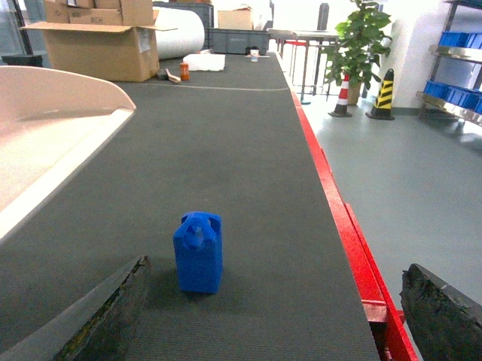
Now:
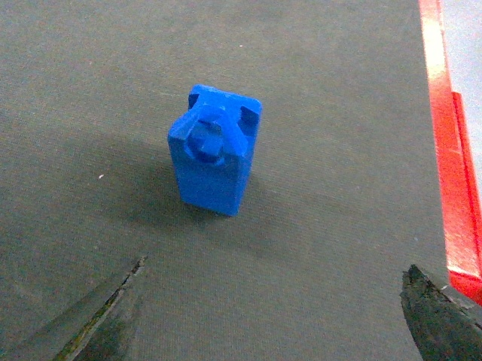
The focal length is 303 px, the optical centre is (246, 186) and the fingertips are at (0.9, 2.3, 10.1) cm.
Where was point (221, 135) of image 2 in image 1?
[201, 236]
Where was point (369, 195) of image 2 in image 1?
[302, 266]
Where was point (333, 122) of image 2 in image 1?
[271, 231]
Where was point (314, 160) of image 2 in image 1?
[263, 254]
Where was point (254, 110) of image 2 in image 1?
[217, 220]
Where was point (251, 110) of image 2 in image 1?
[215, 219]
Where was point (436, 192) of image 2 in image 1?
[344, 258]
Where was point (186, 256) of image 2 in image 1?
[187, 322]
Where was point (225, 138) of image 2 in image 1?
[204, 232]
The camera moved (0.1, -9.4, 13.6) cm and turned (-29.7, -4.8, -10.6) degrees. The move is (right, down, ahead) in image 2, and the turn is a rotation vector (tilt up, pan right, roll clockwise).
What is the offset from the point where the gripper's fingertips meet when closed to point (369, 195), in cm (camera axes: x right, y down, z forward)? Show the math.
Match in image 1: (302, 266)
Lens distortion: small
Without the rotation = (302, 266) rotated by (29.7, 4.8, 10.6) degrees = (327, 118)
Shift in y = 118 - 195 = -77 px
Pixels from centre = 118 - 186 = -68 px
Depth = (focal length * move down - pixels from centre * move ahead) / shift = (303 * (-9.4) - (-68) * 13.6) / (-77) = (-2848.2 - (-924.8)) / (-77) = -1923.4 / (-77) = 25.0 cm
Right of the camera = (x - centre x) * depth / focal length = (369 - 246) * 25.0 / 303 = 10.1 cm
Down from the camera = (y - centre y) * depth / focal length = (195 - 186) * 25.0 / 303 = 0.7 cm
From the fingertips = (right, down, depth) - fingertips = (10.1, 0.7, 25.0) - (0.9, 2.3, 10.1) = (9.2, -1.6, 14.9) cm
Between the fingers? no
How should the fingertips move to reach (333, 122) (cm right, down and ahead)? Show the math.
Match in image 1: (271, 231)
Lens distortion: small
Without the rotation = (271, 231) rotated by (29.7, 4.8, 10.6) degrees = (306, 76)
Shift in y = 76 - 122 = -46 px
Pixels from centre = 76 - 186 = -110 px
Depth = (focal length * move down - pixels from centre * move ahead) / shift = (303 * (-9.4) - (-110) * 13.6) / (-46) = (-2848.2 - (-1496)) / (-46) = -1352.2 / (-46) = 29.4 cm
Right of the camera = (x - centre x) * depth / focal length = (333 - 246) * 29.4 / 303 = 8.4 cm
Down from the camera = (y - centre y) * depth / focal length = (122 - 186) * 29.4 / 303 = -6.2 cm
From the fingertips = (right, down, depth) - fingertips = (8.4, -6.2, 29.4) - (0.9, 2.3, 10.1) = (7.5, -8.5, 19.3) cm
Between the fingers? no
